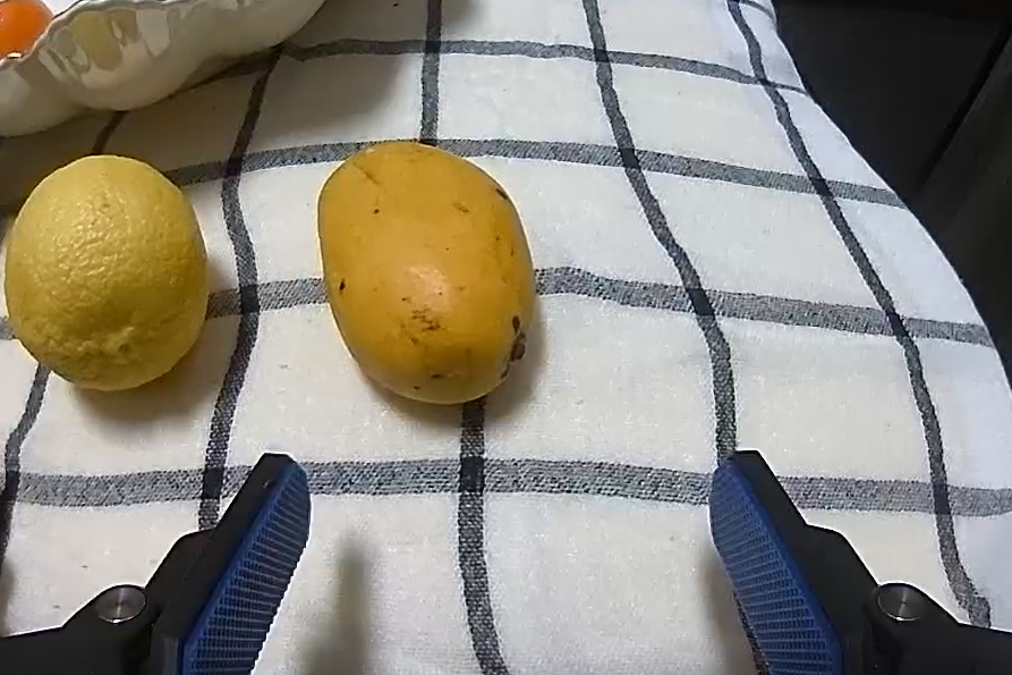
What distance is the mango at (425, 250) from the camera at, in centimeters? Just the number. 14.8
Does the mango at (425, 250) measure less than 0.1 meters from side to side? yes
